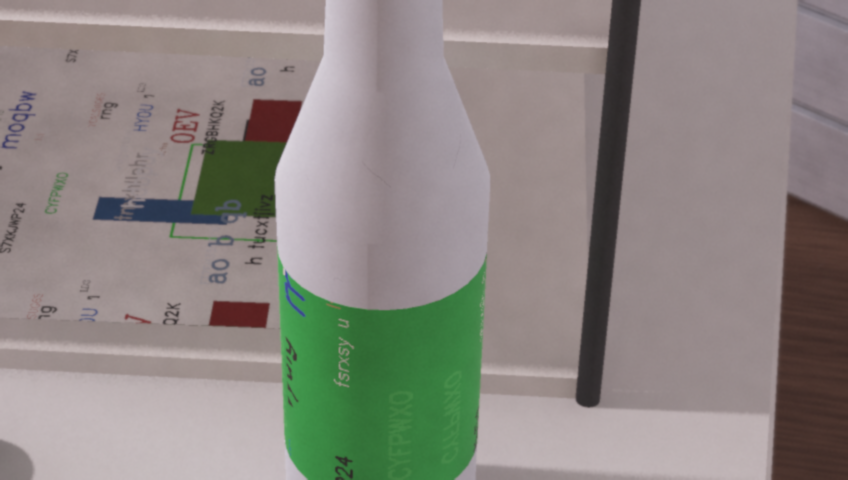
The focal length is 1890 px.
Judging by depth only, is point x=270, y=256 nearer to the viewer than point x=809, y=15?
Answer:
yep
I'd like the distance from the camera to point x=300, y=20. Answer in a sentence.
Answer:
The camera sees point x=300, y=20 at a depth of 58.1 cm.
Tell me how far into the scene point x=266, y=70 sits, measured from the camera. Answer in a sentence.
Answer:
Point x=266, y=70 sits 80.5 cm from the camera.
